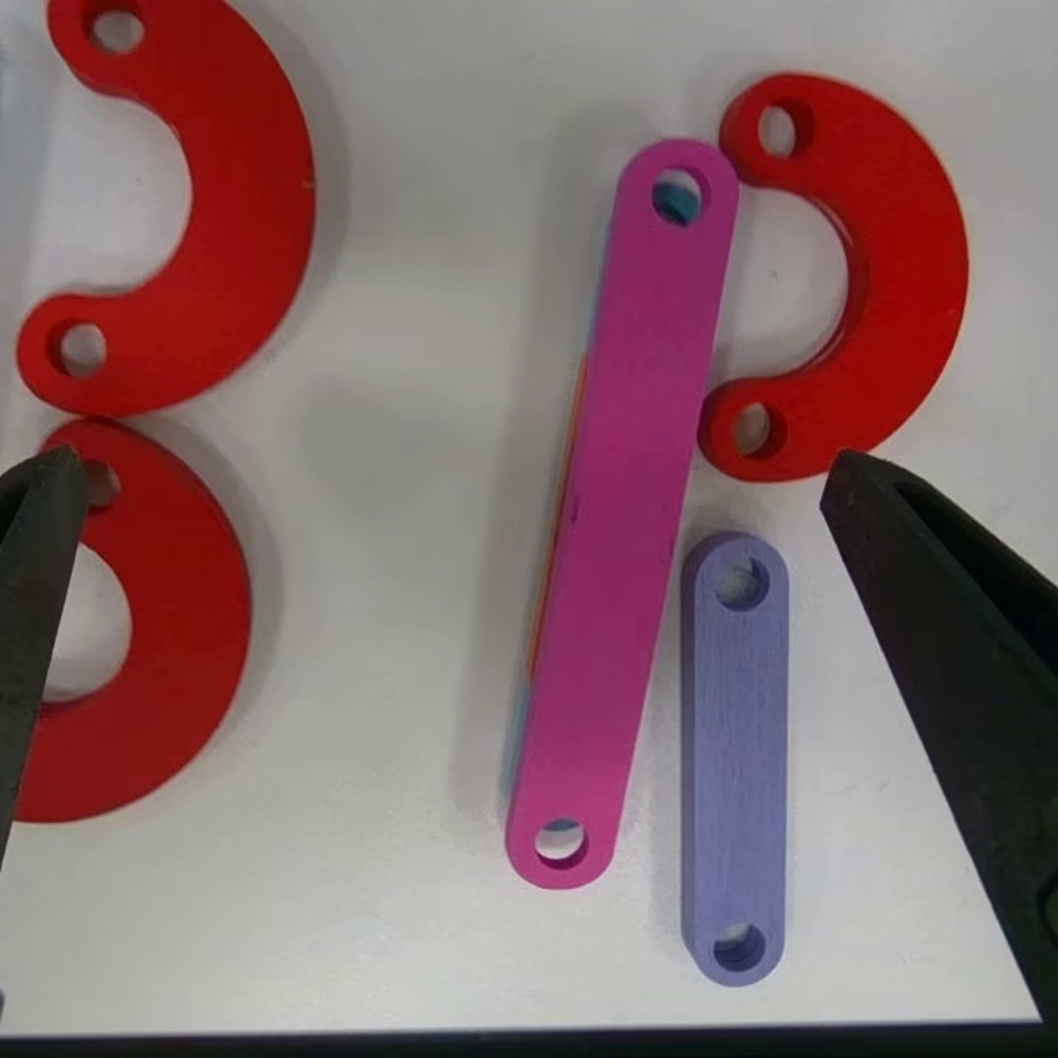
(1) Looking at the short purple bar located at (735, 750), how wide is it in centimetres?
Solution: 2.0
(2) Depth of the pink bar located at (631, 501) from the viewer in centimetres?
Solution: 16.0
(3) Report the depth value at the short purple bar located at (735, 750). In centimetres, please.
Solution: 17.4
